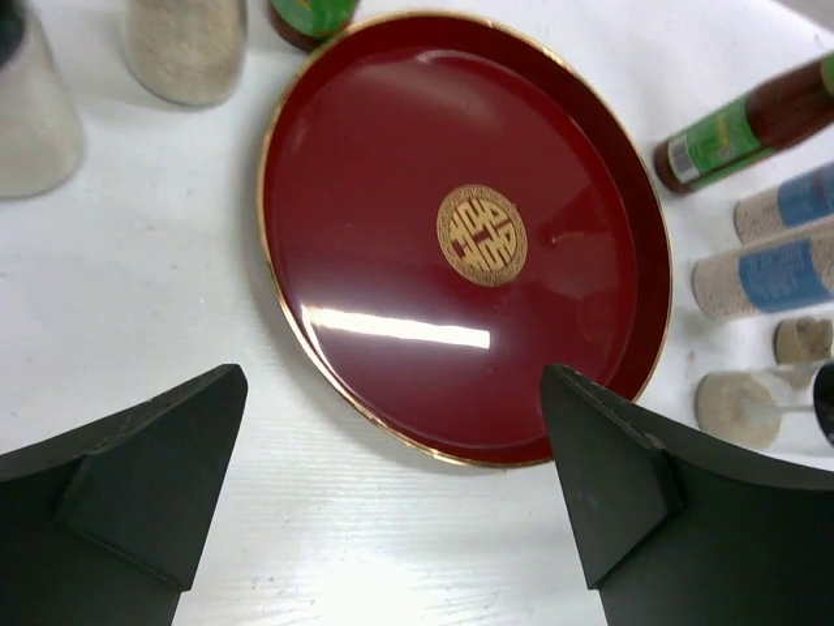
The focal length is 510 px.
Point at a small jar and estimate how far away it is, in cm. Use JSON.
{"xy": [186, 44], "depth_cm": 24.6}
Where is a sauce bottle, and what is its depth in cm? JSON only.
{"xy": [789, 107], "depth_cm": 33.9}
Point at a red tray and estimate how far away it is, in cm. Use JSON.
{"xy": [464, 231], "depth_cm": 33.8}
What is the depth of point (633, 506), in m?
0.090
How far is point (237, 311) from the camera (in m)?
0.276
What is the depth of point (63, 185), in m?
0.254
